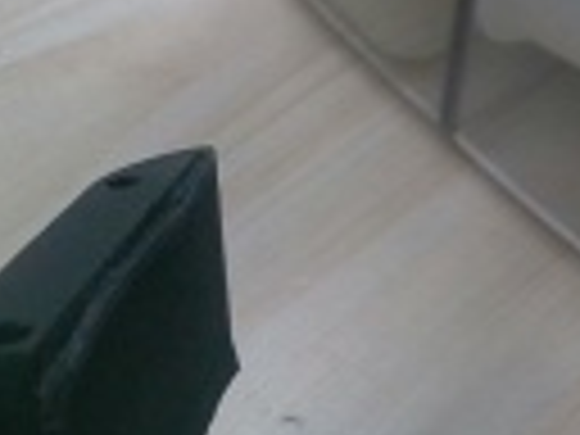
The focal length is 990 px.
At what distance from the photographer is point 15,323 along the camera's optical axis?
0.07 m

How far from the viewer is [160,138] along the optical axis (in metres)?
0.19

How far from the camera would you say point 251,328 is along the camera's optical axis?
6.59 inches

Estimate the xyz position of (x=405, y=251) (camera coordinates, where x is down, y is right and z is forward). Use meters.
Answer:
(0.006, 0.021, 0.174)

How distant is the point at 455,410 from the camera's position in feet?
0.52

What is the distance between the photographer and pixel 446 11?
15.6 cm

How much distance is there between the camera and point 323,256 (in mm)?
174

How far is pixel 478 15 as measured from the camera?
14.9 centimetres

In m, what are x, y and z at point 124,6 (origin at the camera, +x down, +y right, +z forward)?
(-0.042, -0.032, 0.204)

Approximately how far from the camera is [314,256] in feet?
0.57

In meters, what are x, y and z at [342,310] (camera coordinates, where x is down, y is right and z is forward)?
(0.016, 0.009, 0.169)

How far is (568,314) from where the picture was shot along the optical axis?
16.7 centimetres
